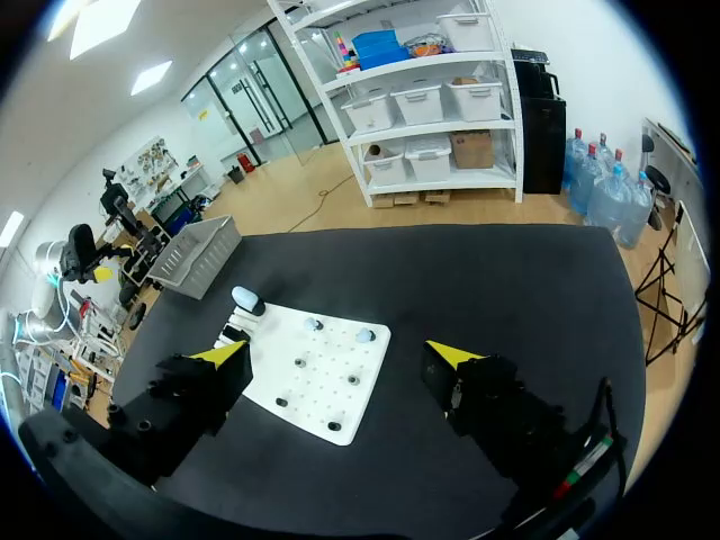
[request] How far from the camera would you say the spot at (280, 374) is?
[reply] 29.6 cm
[request] Which is closer: the spot at (359, 97), the spot at (243, 437)?
[reply] The spot at (243, 437)
[request] the depth at the spot at (142, 270)?
[reply] 245.7 cm
